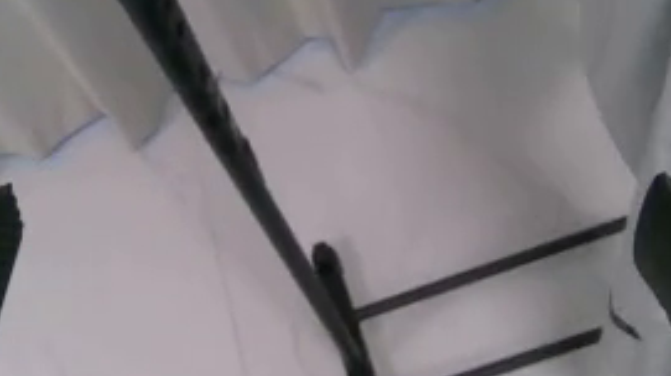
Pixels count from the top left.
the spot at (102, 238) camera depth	1.34 m.
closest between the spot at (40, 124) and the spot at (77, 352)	The spot at (77, 352).
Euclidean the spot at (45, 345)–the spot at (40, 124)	0.42 m.
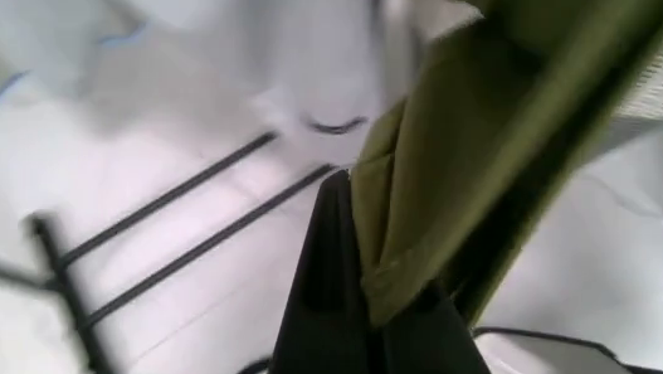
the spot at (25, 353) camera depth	0.70 m.
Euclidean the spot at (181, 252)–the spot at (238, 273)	0.12 m.
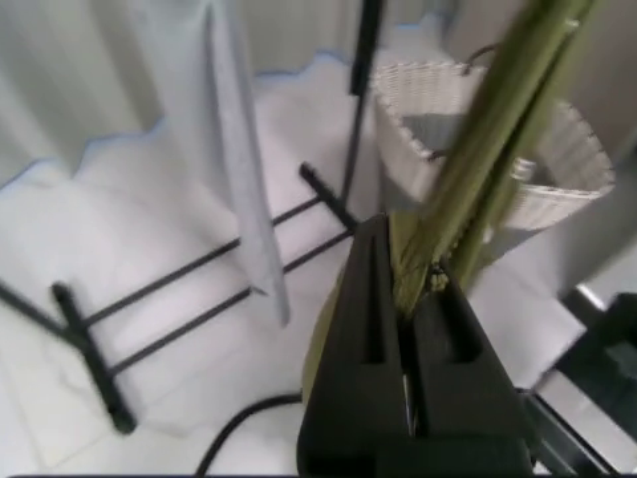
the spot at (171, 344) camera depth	1.01 m.
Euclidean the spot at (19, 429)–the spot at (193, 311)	0.40 m.
